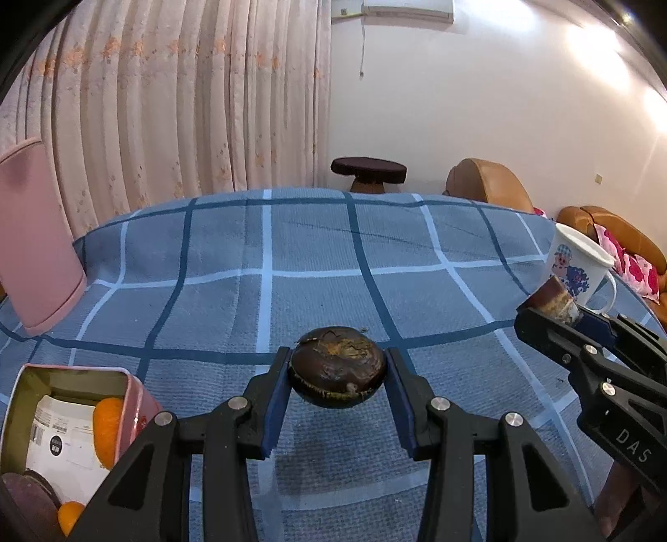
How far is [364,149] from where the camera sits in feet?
7.535

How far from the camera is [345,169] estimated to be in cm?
190.7

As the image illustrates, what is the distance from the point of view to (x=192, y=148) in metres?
0.992

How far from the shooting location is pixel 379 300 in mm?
242

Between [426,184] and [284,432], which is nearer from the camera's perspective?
[284,432]

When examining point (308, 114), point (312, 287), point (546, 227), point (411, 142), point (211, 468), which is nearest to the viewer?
point (211, 468)

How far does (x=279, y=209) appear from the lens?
0.304m

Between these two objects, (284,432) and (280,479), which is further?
(284,432)

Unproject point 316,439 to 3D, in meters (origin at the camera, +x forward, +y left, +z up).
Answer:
(0.128, 0.010, -0.099)

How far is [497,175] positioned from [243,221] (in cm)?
136.8

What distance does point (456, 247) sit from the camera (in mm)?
315

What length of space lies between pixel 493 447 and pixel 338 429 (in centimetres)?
10.1

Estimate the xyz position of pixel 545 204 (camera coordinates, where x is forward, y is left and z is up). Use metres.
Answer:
(1.868, -2.119, 0.717)

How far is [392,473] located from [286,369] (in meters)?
0.091

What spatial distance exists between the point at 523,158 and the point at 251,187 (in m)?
2.379

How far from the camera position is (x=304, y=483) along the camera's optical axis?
103 mm

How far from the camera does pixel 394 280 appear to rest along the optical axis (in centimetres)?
26.9

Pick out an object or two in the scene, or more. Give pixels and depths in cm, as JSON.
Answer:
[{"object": "pink tin", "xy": [137, 397], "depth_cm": 9.6}, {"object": "bench", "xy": [369, 169], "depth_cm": 185.6}, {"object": "dark round fruit", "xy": [338, 366], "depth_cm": 9.8}]
